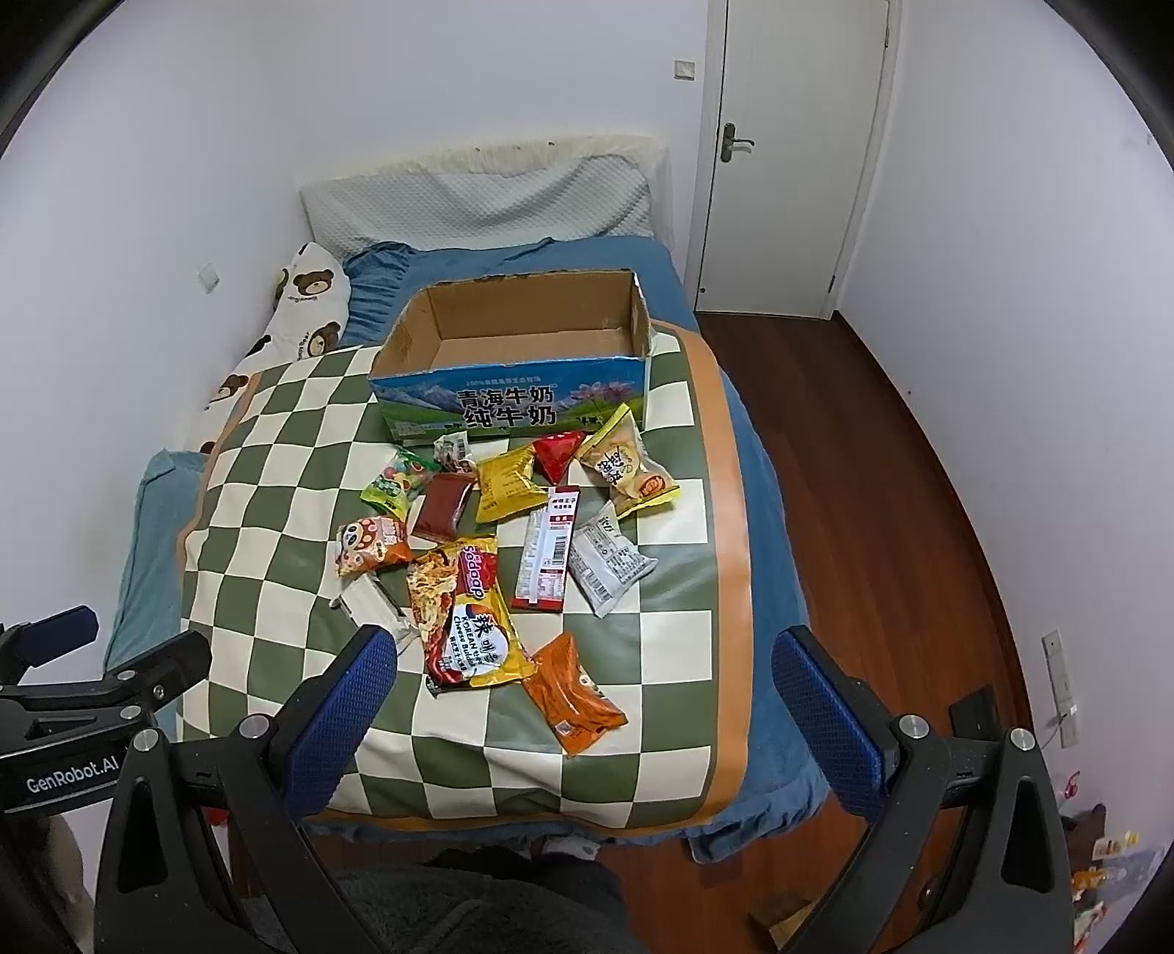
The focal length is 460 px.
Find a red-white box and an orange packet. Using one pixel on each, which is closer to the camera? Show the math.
Red-white box: at (551, 551), depth ≈ 46.4 cm
Orange packet: at (577, 694), depth ≈ 39.9 cm
Compare the depths: 39.9 < 46.4
Answer: orange packet
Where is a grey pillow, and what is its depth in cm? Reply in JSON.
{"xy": [478, 201], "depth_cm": 144.3}
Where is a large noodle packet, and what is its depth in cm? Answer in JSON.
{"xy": [469, 613], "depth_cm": 43.5}
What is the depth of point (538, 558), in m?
0.463
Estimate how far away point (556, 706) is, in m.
0.406
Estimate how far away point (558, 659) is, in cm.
42.2
